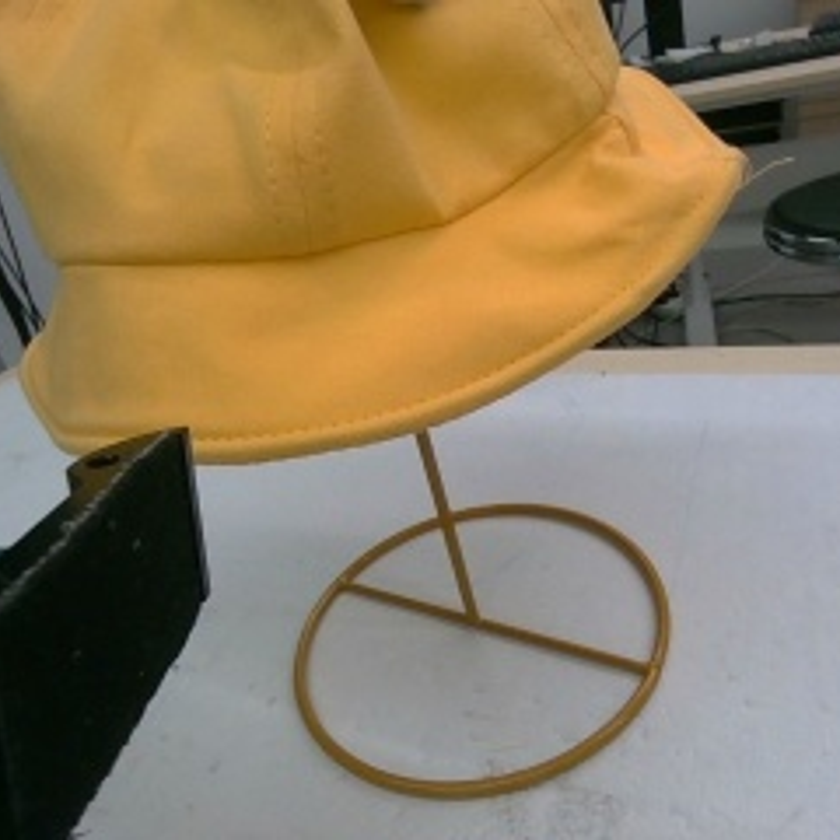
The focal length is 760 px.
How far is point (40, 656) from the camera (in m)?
0.06
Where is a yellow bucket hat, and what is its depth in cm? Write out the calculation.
Position in the image: (330, 211)
Edge pixels: (40, 232), (708, 232)
Size in pixels = 708 - 40 = 668 px
Physical size ~ 15.3 cm
Depth = focal length * physical size / size in pixels = 760 * 15.3 / 668 = 17.4 cm
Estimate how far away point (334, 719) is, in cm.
29.6
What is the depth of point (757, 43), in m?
1.52
